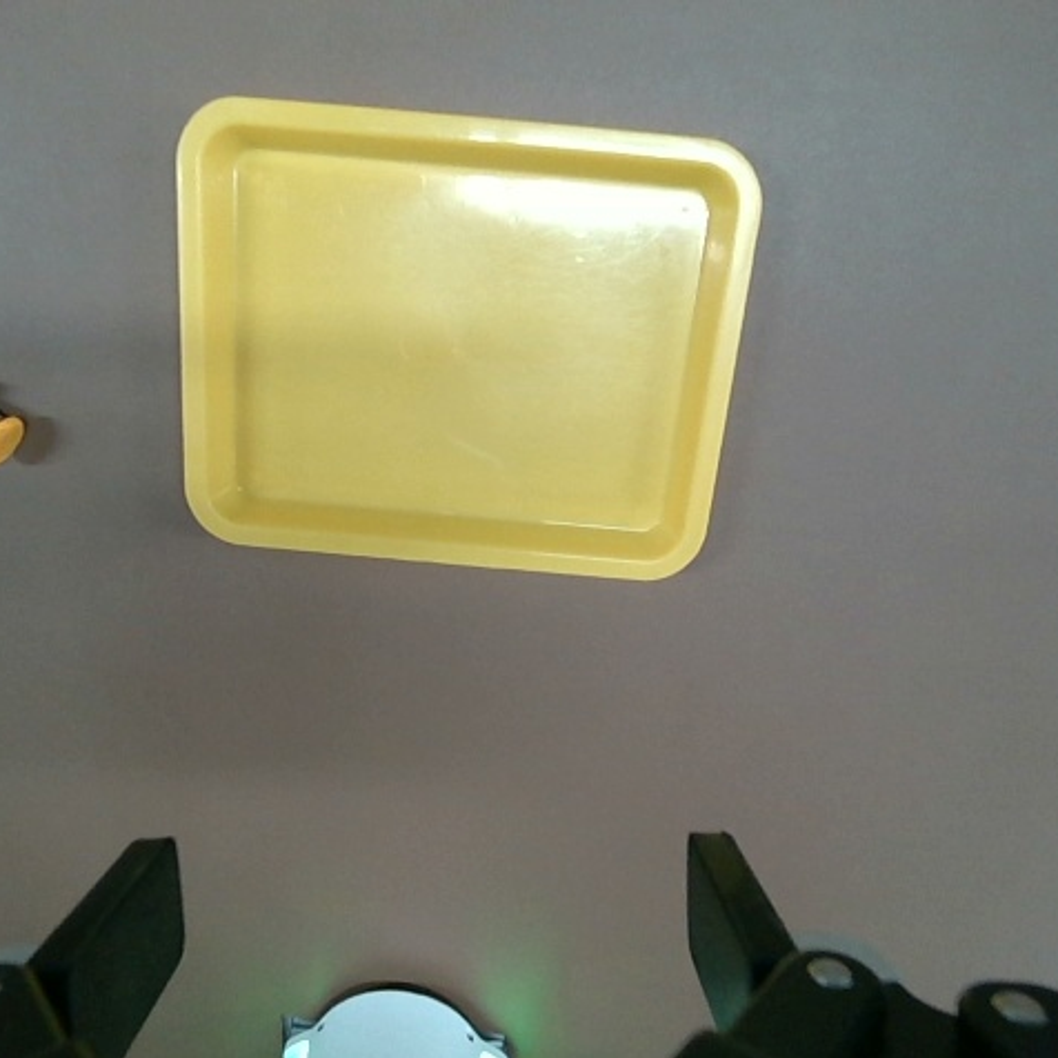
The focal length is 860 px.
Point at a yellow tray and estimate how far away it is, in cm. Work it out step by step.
Location: (458, 327)
Opposite edges: (184, 315), (733, 364)
Span in pixels = √((733 - 184)² + (364 - 315)²) = 551 px
True span ≈ 32.9 cm
Distance from the camera = focal length · true span / span in pixels = 860 · 32.9 / 551 = 51.4 cm
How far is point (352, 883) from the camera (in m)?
0.674
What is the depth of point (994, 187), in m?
0.500
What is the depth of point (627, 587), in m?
0.587
